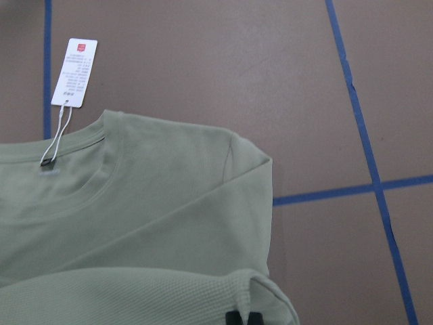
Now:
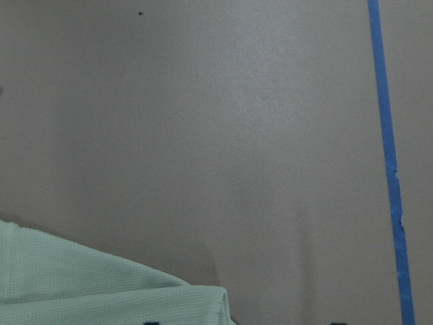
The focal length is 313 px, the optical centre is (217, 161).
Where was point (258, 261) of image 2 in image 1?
[267, 117]
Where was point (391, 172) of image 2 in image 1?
[342, 57]
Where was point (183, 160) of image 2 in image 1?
[213, 68]
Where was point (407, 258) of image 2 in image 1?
[359, 105]
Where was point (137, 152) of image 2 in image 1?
[185, 67]
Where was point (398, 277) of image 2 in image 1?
[355, 116]
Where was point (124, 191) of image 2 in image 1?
[181, 90]
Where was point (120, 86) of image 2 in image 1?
[168, 32]
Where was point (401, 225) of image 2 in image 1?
[353, 86]
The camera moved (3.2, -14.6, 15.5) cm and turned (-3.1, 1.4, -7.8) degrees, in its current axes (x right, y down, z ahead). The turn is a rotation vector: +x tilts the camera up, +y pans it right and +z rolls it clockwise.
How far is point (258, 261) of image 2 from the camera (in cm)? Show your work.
Match in image 1: (267, 117)
Lens distortion: small
With the camera's turn undone = (267, 117) rotated by (3.1, -1.4, 7.8) degrees = (266, 107)
Disparity in y = 107 - 261 = -154 px
Pixels from centre = 107 - 161 = -54 px
Depth = (focal length * move down - pixels from centre * move ahead) / disparity = (313 * (-14.6) - (-54) * 15.5) / (-154) = (-4569.8 - (-837)) / (-154) = -3732.8 / (-154) = 24.2 cm
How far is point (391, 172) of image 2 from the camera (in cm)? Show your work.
Match in image 1: (342, 57)
Lens distortion: small
With the camera's turn undone = (342, 57) rotated by (3.1, -1.4, 7.8) degrees = (350, 57)
Disparity in y = 57 - 172 = -115 px
Pixels from centre = 57 - 161 = -104 px
Depth = (focal length * move down - pixels from centre * move ahead) / disparity = (313 * (-14.6) - (-104) * 15.5) / (-115) = (-4569.8 - (-1612)) / (-115) = -2957.8 / (-115) = 25.7 cm
